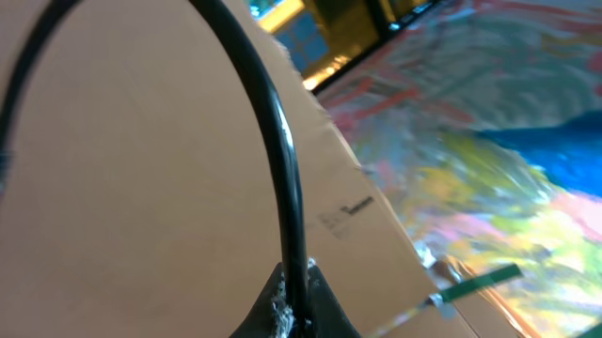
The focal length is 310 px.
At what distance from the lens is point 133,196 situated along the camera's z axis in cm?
51.3

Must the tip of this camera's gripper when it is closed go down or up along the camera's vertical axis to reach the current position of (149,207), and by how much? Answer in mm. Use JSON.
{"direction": "down", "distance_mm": 34}

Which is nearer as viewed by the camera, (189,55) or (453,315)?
(189,55)

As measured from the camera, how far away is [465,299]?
1.042 m

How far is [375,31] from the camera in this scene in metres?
2.437

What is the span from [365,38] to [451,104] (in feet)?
3.729

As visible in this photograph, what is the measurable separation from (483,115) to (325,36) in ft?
4.535

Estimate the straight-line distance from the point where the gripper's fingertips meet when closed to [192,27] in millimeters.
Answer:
412

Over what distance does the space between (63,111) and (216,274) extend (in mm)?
437

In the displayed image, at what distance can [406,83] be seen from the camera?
191.6 cm

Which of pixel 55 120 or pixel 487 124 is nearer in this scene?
pixel 55 120

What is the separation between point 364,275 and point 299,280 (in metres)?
0.844

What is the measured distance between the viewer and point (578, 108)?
1.212 metres

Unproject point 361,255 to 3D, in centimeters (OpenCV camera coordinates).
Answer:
(15.8, 22.9, 80.8)

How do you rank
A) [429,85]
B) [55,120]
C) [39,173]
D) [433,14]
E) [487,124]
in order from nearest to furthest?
1. [55,120]
2. [39,173]
3. [487,124]
4. [429,85]
5. [433,14]

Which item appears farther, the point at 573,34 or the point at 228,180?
the point at 573,34

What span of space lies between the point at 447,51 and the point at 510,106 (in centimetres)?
65.4

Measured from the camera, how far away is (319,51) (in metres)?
2.397

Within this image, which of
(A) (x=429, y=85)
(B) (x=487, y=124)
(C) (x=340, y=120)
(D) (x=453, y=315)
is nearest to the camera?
(D) (x=453, y=315)

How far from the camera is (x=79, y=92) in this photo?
40.7 cm

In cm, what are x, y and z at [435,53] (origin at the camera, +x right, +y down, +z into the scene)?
(85.1, -74.2, 192.8)

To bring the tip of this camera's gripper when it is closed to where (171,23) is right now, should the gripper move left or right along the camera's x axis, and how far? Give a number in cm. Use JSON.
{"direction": "left", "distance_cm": 17.1}

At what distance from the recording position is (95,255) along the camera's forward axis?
0.552 meters

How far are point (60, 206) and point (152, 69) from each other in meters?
0.273

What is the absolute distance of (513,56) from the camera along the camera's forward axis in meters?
1.556

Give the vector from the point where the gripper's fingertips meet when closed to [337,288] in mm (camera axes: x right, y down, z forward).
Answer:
(100, 302, 763)

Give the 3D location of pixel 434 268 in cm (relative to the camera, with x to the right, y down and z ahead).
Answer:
(50.3, 37.9, 115.6)
